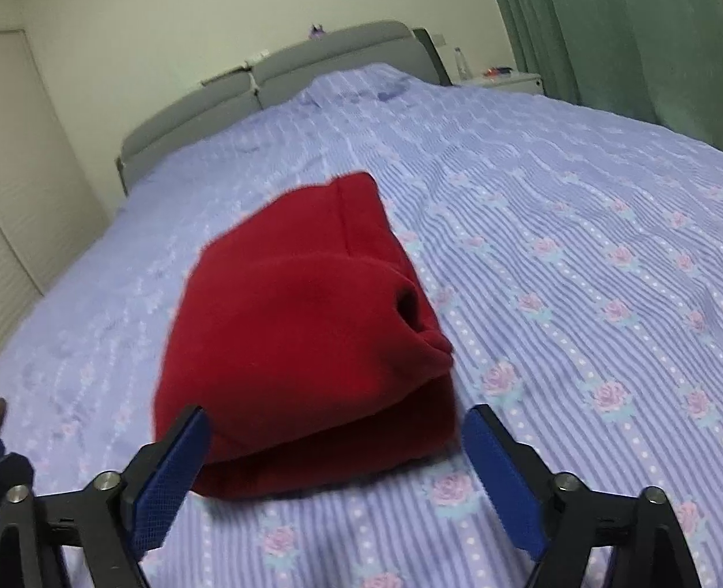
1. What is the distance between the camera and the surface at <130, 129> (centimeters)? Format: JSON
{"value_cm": 173.9}
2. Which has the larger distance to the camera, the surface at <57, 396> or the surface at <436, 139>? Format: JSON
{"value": "surface at <436, 139>"}
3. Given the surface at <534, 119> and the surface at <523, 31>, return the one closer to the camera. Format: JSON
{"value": "surface at <534, 119>"}
